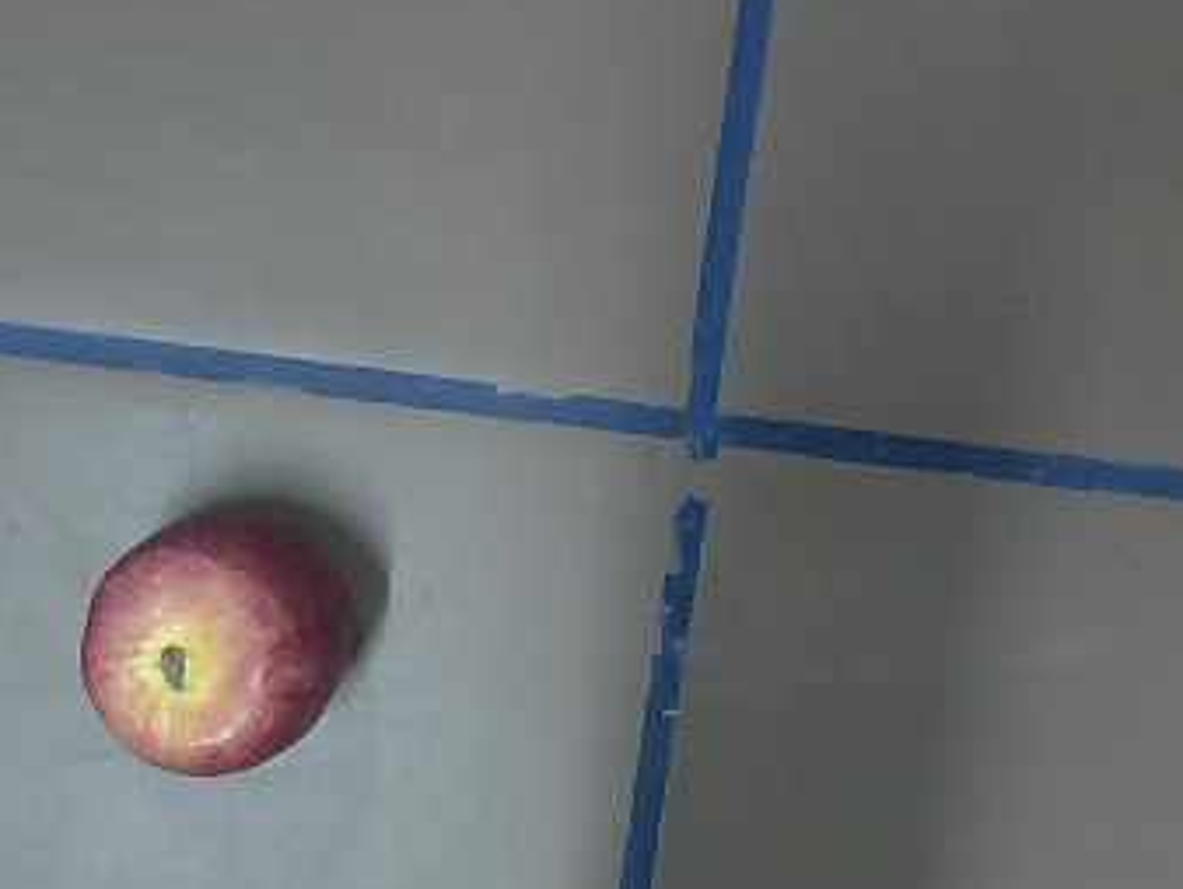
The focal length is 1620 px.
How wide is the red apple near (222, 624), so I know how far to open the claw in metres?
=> 0.080
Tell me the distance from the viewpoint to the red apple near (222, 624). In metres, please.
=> 0.450
